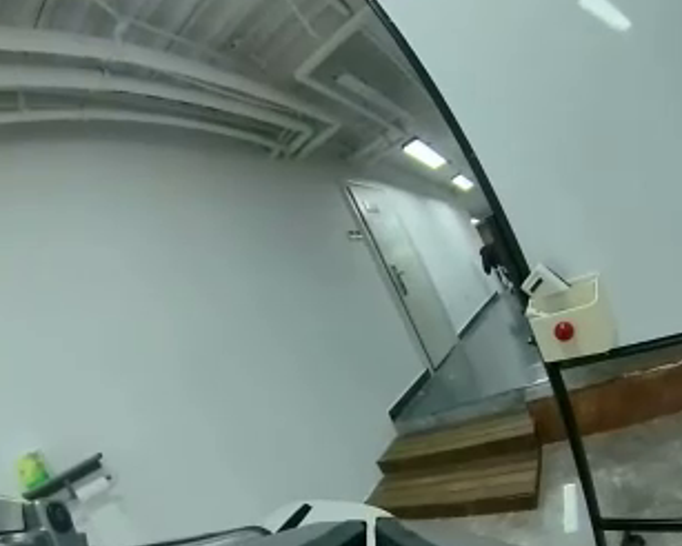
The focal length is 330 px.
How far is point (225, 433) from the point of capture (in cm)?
133.8

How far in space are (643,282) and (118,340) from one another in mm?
1621

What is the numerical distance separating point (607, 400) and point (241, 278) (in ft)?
6.793

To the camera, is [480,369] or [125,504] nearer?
[125,504]

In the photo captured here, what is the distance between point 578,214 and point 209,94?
6.637 feet

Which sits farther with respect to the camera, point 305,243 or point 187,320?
point 305,243

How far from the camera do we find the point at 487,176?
0.610 m

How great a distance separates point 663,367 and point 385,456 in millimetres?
1690

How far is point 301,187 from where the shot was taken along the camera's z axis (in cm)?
275.0

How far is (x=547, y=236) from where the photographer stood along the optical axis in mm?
549

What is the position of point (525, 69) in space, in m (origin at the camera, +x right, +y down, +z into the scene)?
(0.304, -0.368, 0.515)

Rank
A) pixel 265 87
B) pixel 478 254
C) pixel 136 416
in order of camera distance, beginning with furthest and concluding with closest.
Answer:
1. pixel 478 254
2. pixel 265 87
3. pixel 136 416

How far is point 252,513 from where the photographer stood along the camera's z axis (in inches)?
47.37

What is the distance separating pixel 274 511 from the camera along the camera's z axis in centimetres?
126.9

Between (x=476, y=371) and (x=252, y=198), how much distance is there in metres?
2.126

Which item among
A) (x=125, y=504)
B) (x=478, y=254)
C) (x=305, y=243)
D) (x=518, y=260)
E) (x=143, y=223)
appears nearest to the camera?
(x=518, y=260)

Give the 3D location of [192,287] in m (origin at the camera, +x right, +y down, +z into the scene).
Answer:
(-0.730, 0.051, 1.604)

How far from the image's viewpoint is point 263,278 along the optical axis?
198.0cm

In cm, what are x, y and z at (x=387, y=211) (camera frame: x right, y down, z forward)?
(51.1, -68.9, 377.5)

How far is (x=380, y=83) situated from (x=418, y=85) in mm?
394

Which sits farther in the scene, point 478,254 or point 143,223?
point 478,254

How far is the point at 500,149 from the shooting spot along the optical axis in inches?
22.83

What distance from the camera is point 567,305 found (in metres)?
0.497
